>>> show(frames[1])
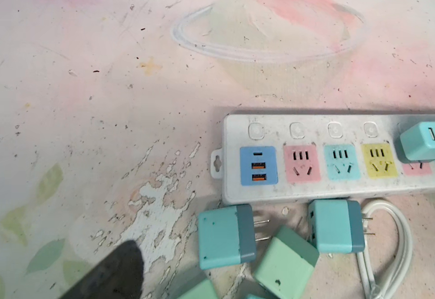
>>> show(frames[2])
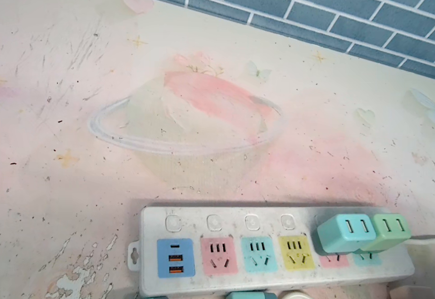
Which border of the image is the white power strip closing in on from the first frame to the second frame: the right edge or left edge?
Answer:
left edge
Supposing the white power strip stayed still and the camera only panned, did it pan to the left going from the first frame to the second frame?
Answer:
no
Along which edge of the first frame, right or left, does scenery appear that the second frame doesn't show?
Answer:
left
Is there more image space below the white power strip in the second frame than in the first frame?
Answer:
no
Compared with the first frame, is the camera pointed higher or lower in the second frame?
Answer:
higher
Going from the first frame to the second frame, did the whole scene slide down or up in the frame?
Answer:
down
